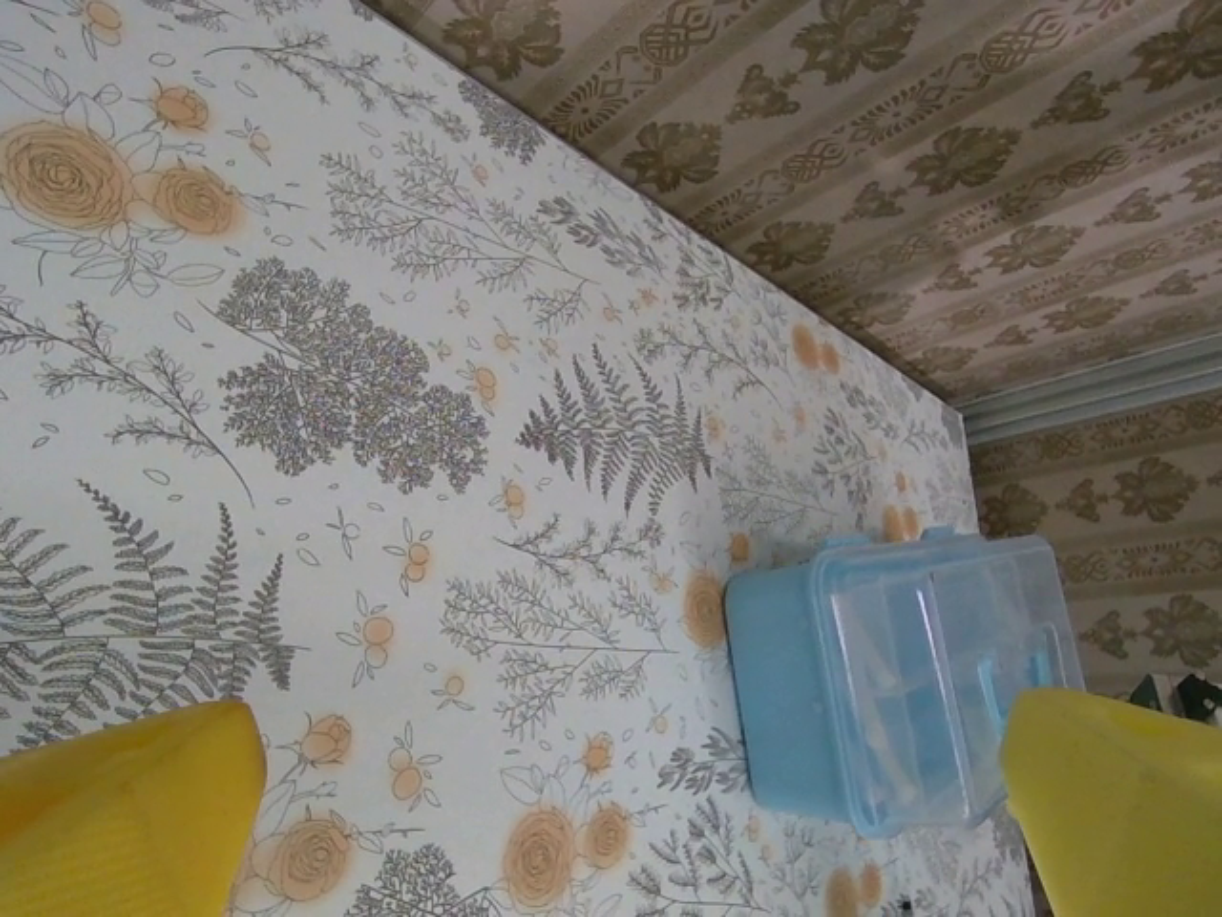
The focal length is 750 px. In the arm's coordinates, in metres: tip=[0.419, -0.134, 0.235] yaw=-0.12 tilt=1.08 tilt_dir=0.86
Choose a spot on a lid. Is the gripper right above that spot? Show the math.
Lid: pixel (940, 625)
Going straight down, the gripper lands at: (145, 744)
Error right in the picture ≈ 0.337 m
Error up in the picture ≈ 0.059 m
Picture right, in the arm's axes = (cos(yaw), sin(yaw)) = (cos(-0.12), sin(-0.12)) = (0.993, -0.120)
Picture up, in the arm's axes = (-sin(yaw), cos(yaw)) = (0.120, 0.993)
Move = error right × picture right + error up × picture up = 0.337 × (0.993, -0.120) + 0.059 × (0.120, 0.993) = (0.342, 0.018) m
New position = tip + move = (0.419, -0.134) + (0.342, 0.018) = (0.761, -0.116) m
Length of the move = √(0.342² + 0.018²) = 0.342 m
Lined up (within 0.02 m)? 0.342 ≥ 0.02, so no
